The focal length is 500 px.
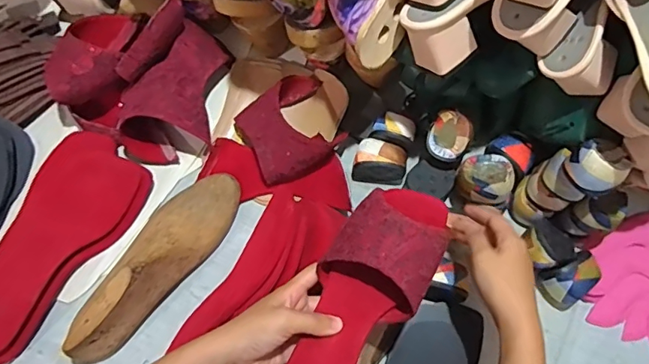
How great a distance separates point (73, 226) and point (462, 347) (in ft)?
1.474

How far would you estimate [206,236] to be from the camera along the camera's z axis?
1.914 feet

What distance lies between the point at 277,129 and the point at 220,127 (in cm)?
9.3

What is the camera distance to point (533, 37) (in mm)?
423

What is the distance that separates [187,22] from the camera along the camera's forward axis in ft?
2.018

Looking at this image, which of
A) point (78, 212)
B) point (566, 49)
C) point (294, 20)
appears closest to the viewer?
point (566, 49)

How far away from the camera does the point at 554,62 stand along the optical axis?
1.498 ft

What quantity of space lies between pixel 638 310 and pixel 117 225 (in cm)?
60.6

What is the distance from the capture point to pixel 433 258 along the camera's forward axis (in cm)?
43.4

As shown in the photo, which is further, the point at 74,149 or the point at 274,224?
the point at 74,149

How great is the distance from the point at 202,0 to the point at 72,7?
0.628 ft

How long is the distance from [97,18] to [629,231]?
0.694 m

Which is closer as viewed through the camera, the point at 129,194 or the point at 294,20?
the point at 294,20

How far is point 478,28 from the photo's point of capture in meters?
0.482

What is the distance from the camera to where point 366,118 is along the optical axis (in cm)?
63.2

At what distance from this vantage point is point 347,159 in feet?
2.085

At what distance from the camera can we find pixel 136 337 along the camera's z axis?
587 millimetres

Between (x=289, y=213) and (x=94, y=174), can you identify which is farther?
(x=94, y=174)

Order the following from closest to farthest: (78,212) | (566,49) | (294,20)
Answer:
(566,49) → (294,20) → (78,212)

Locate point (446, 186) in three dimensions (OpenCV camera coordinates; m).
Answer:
(0.144, 0.005, 0.584)

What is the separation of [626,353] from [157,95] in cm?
59.6

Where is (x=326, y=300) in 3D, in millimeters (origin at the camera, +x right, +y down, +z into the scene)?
(3, 107, 461)

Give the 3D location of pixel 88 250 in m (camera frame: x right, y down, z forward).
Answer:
(-0.264, 0.076, 0.593)
